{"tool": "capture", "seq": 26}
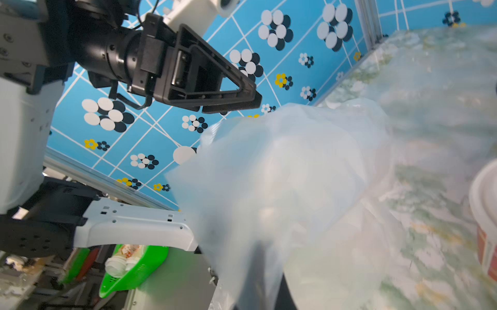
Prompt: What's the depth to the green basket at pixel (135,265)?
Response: 58.3 centimetres

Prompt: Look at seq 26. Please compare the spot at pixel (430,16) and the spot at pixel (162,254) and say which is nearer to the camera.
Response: The spot at pixel (430,16)

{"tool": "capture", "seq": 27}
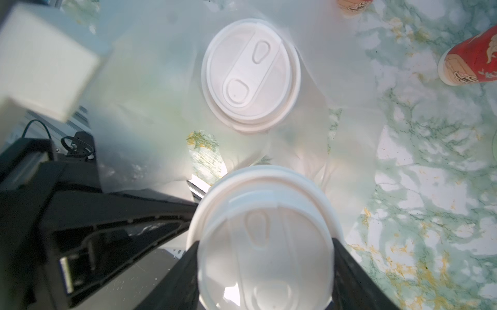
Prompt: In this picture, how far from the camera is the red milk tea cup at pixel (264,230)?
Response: 8.2 centimetres

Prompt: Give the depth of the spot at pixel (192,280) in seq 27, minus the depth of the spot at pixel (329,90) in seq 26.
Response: -56.9 centimetres

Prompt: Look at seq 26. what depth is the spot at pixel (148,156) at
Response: 61.5 centimetres

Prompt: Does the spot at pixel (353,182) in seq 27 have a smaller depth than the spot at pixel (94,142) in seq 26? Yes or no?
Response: Yes

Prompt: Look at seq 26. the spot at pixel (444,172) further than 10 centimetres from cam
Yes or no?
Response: Yes

